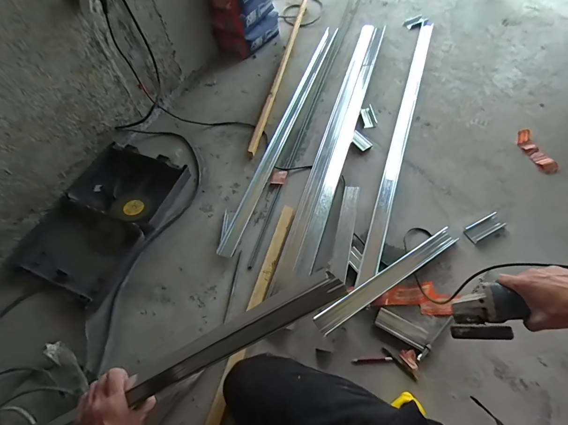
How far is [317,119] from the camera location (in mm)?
1191

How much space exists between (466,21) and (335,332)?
1469mm

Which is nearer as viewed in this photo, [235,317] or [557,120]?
[235,317]

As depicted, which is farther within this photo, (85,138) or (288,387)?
(85,138)

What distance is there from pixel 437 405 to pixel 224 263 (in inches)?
24.37

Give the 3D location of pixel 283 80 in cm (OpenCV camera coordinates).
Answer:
(-0.1, -54.9, 129.3)

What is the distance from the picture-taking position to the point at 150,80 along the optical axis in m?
1.107

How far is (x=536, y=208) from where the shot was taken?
3.277 ft

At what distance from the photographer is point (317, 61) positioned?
1.336 meters

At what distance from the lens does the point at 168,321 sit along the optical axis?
0.815 meters

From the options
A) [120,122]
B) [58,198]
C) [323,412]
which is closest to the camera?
[323,412]

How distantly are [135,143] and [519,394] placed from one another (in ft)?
4.307

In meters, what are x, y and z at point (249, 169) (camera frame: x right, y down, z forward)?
(-0.120, -0.147, 1.071)

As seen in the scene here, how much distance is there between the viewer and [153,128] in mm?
1193

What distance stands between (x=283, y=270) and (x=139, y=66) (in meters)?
0.845

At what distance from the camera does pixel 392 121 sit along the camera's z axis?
114.9 centimetres

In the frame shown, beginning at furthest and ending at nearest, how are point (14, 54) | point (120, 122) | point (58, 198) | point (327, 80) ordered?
point (327, 80)
point (120, 122)
point (58, 198)
point (14, 54)

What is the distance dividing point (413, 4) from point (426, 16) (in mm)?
116

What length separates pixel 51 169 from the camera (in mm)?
921

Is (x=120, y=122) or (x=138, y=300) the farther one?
(x=120, y=122)

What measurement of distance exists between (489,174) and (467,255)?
322 millimetres

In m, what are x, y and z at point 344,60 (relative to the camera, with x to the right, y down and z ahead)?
(0.258, -0.649, 1.326)

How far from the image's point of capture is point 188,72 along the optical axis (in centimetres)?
127.3
